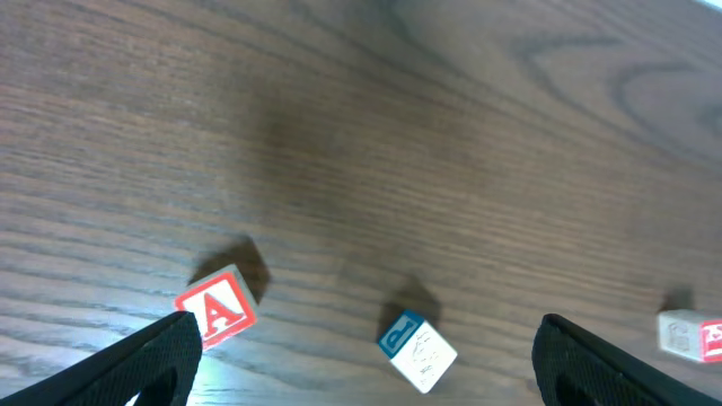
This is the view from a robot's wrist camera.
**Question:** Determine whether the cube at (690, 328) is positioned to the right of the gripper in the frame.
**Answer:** yes

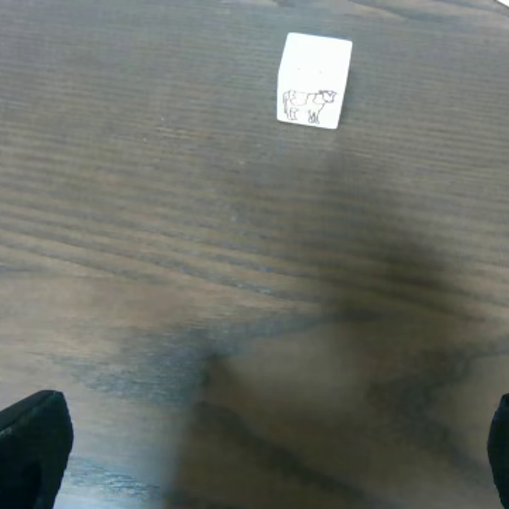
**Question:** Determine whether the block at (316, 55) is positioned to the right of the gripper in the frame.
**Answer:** yes

